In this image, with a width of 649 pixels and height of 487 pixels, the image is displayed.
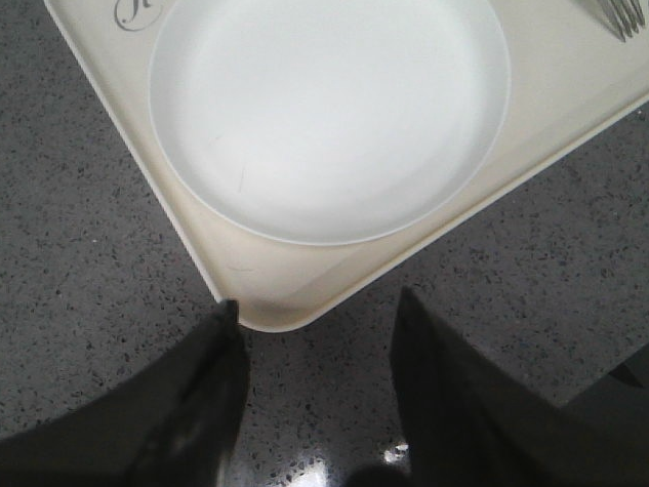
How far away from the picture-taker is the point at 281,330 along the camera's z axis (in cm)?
23.7

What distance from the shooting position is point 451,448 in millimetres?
89

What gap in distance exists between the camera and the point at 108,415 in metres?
0.073

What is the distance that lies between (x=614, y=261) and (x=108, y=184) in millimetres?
260

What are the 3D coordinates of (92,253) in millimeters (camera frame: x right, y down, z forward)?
(-120, 5, 263)

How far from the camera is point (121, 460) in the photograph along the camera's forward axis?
0.061 m

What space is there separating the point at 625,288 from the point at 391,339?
4.44 inches

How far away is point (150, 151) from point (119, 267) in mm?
64

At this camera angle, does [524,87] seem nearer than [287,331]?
No

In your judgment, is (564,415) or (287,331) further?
(287,331)

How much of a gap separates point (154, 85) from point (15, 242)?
0.110 metres

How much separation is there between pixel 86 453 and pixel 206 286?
19.4 cm

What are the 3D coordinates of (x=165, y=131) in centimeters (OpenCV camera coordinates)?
(-8.2, -5.7, 25.7)

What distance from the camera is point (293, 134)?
0.268m

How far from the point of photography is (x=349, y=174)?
261 millimetres

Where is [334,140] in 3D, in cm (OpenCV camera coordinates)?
(0.5, -5.5, 26.6)

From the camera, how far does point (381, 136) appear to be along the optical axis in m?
0.264

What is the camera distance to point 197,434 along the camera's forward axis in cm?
8.7

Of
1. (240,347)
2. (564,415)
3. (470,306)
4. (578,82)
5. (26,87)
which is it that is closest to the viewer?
(564,415)

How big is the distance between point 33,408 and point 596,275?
0.905 feet

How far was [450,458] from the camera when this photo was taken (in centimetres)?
8.8

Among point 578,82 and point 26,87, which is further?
point 26,87

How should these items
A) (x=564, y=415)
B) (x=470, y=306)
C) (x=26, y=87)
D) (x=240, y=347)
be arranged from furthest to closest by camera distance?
(x=26, y=87) → (x=470, y=306) → (x=240, y=347) → (x=564, y=415)
